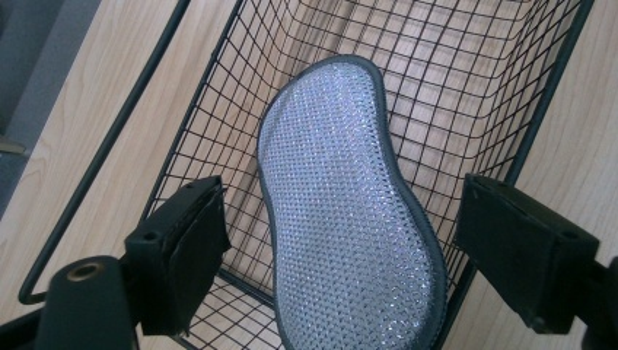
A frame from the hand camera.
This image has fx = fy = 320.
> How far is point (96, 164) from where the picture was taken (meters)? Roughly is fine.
Approximately 0.11 meters.
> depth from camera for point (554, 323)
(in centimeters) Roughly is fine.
It's 7 centimeters away.
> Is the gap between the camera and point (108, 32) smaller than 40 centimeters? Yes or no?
Yes
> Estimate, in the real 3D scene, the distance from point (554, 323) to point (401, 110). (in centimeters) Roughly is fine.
roughly 16 centimeters
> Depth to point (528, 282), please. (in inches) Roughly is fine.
The camera is 3 inches from point (528, 282).
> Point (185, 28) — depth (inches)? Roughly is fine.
Approximately 10 inches.
